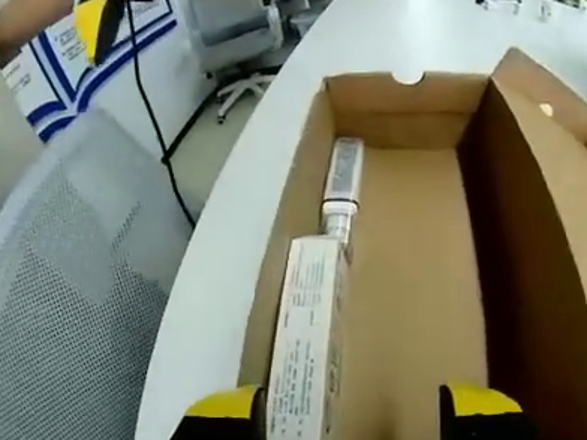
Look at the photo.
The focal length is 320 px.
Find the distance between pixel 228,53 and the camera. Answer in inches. 71.7
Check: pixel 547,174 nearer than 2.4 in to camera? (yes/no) No.
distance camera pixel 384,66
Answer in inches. 17.7
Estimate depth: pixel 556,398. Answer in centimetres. 9.2
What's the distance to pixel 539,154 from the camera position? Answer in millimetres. 153
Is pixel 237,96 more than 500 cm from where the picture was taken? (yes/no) No.
